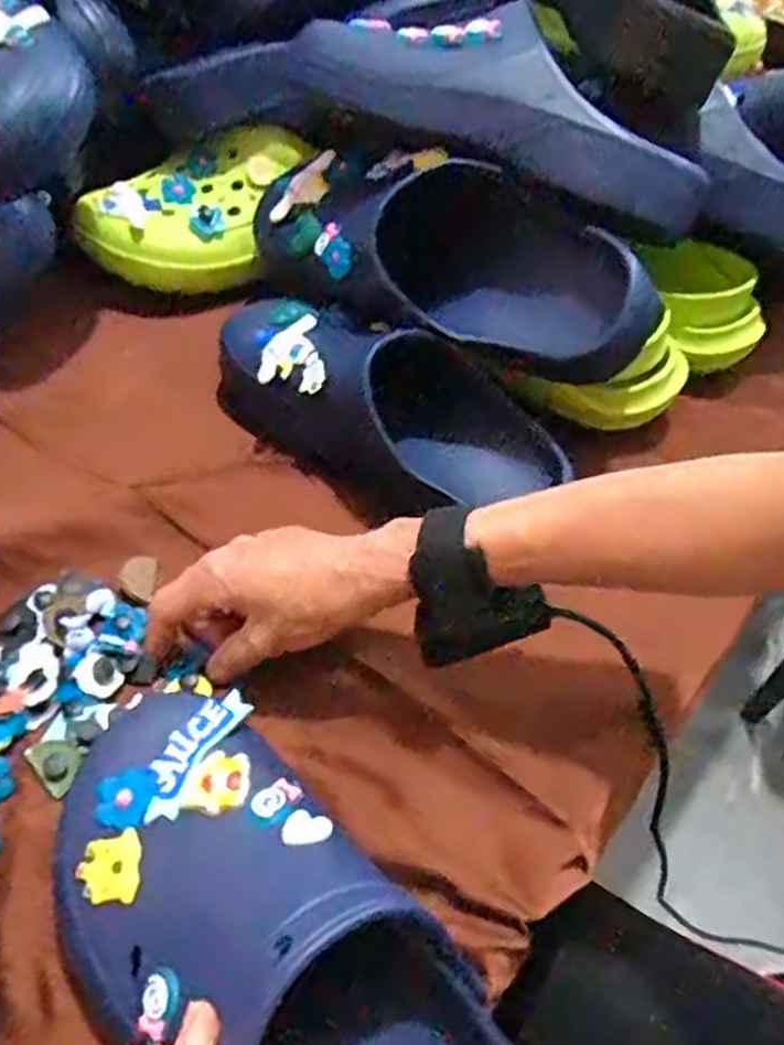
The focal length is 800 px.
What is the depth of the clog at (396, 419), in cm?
51.0
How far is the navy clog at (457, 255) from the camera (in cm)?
51.5
